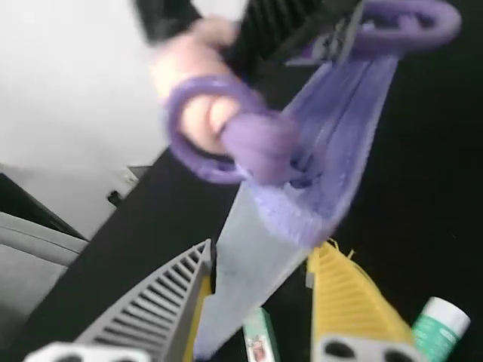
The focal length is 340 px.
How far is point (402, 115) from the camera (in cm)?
33.9
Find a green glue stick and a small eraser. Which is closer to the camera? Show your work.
Green glue stick: pixel (441, 325), depth ~ 19.3 cm
Small eraser: pixel (258, 340), depth ~ 24.6 cm
Compare the depths: 19.3 < 24.6
Answer: green glue stick
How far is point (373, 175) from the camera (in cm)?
30.7
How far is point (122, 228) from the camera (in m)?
0.465
